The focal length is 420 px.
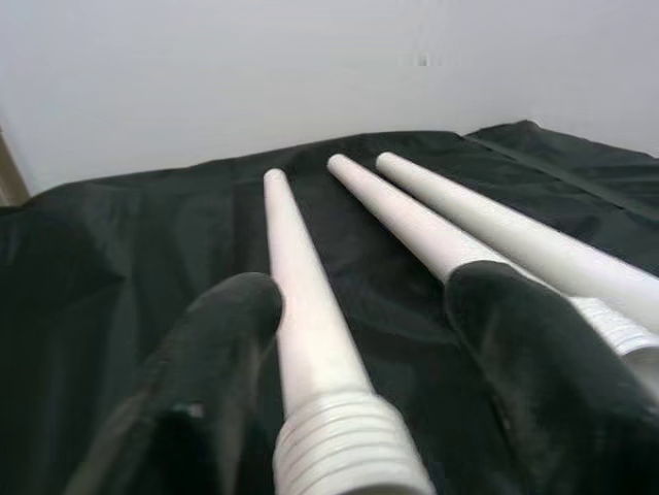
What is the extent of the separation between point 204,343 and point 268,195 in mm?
337

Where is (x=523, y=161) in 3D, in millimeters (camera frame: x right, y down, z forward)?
(236, -98, 505)

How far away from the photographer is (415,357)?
0.749ft

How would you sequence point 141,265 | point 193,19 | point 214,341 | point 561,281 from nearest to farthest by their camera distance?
point 214,341, point 561,281, point 141,265, point 193,19

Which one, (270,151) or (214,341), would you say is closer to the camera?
(214,341)

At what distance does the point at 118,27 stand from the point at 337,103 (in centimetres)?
27.3

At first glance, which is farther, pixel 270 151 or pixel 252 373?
pixel 270 151

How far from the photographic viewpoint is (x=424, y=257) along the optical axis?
0.26 meters

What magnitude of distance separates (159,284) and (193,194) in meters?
0.16

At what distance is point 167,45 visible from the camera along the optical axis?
1.628ft

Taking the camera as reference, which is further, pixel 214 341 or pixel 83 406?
pixel 83 406

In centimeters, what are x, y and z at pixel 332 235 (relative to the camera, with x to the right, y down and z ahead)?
(0.2, -0.6, 37.3)

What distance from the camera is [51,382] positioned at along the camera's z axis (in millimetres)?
250

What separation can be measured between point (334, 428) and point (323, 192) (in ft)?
1.23

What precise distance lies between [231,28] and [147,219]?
25.5 cm

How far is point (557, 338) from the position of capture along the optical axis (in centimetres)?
6.6

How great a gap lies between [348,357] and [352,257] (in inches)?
7.23

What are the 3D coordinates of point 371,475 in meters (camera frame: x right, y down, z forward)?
(0.010, 0.056, 0.100)

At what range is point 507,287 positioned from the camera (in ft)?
0.27

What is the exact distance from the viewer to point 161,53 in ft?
1.64

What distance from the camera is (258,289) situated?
3.53 inches

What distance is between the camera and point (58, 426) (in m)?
0.22

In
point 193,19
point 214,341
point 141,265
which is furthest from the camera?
point 193,19
